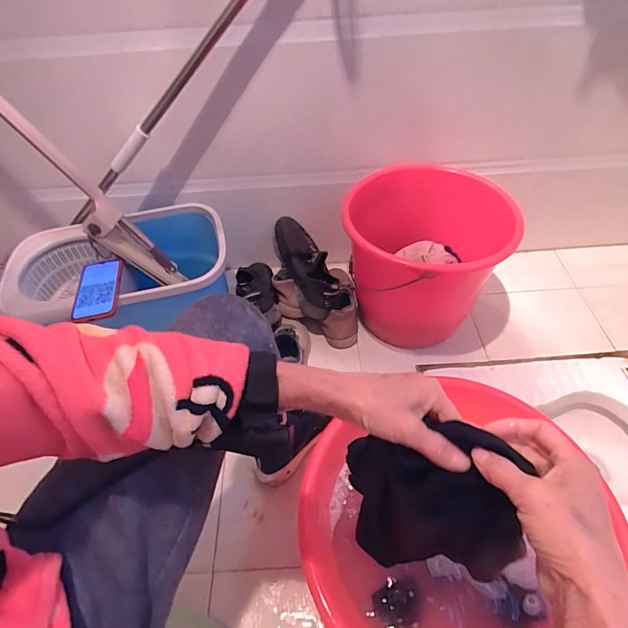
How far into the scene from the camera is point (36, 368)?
26.4 centimetres

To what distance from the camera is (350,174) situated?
1016 millimetres

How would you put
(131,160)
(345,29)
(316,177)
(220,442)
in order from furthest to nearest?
1. (316,177)
2. (131,160)
3. (345,29)
4. (220,442)

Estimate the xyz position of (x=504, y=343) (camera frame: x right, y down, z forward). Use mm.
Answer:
(480, 75, 1013)

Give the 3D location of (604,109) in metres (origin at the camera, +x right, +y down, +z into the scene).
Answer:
(0.660, -0.464, 0.915)

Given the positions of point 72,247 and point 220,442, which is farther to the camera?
point 72,247

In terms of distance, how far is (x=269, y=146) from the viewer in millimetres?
924

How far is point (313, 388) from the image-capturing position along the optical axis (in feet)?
1.06

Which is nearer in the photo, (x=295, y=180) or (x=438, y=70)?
(x=438, y=70)

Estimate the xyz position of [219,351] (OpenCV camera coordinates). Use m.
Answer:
(-0.077, 0.030, 0.328)

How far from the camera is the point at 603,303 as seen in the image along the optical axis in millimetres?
1075

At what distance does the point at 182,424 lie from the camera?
31.2 centimetres

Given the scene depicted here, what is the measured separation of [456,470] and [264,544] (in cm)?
54.5

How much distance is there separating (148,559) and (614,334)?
44.56 inches

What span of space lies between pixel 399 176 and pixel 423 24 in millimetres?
300

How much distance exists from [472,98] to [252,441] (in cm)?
89.1

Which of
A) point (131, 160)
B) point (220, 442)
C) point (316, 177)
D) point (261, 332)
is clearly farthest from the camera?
point (316, 177)

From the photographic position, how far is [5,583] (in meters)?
0.32

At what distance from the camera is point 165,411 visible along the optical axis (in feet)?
1.01

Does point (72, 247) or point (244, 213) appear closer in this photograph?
point (72, 247)

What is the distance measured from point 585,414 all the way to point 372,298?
66.1 cm

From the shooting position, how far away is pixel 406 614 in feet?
2.00

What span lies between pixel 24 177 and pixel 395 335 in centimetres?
94.9
